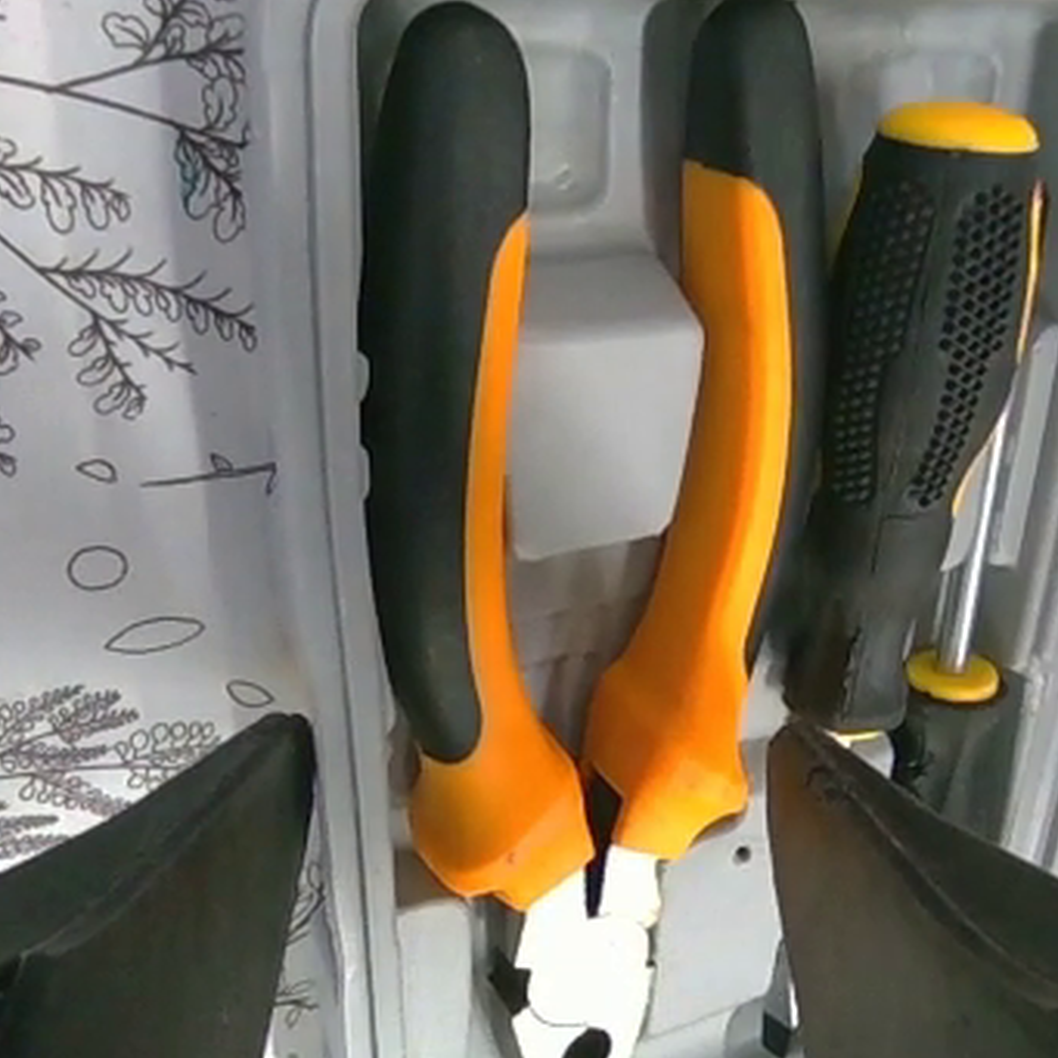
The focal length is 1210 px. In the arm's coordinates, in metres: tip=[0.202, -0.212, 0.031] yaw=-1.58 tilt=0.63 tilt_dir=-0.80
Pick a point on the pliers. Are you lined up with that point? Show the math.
Pliers: at (560, 839)
Spot straight below the gripper: (531, 741)
Error right in the picture ~ 0.002 m
Error up in the picture ~ -0.014 m
Picture right, in the arm's axes = (cos(yaw), sin(yaw)) = (cos(-1.58), sin(-1.58)) = (-0.009, -1.000)
Picture up, in the arm's axes = (-sin(yaw), cos(yaw)) = (1.000, -0.009)
Move = error right * picture right + error up * picture up = 0.002 * (-0.009, -1.000) + (-0.014) * (1.000, -0.009) = (-0.014, -0.002) m
Target = tip + move = (0.202, -0.212) + (-0.014, -0.002) = (0.188, -0.214) m
Length of the move = sqrt((-0.014)**2 + (-0.002)**2) = 0.014 m
Lined up (within 0.02 m)? 0.014 < 0.02, so yes
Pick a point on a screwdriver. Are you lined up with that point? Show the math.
Screwdriver: at (938, 249)
Spot straight below the gripper: (531, 741)
Error right in the picture ~ 0.046 m
Error up in the picture ~ 0.057 m
Picture right, in the arm's axes = (cos(yaw), sin(yaw)) = (cos(-1.58), sin(-1.58)) = (-0.009, -1.000)
Picture up, in the arm's axes = (-sin(yaw), cos(yaw)) = (1.000, -0.009)
Move = error right * picture right + error up * picture up = 0.046 * (-0.009, -1.000) + 0.057 * (1.000, -0.009) = (0.057, -0.047) m
Target = tip + move = (0.202, -0.212) + (0.057, -0.047) = (0.259, -0.259) m
Length of the move = sqrt(0.057**2 + (-0.047)**2) = 0.074 m
Lined up (within 0.02 m)? 0.074 >= 0.02, so no
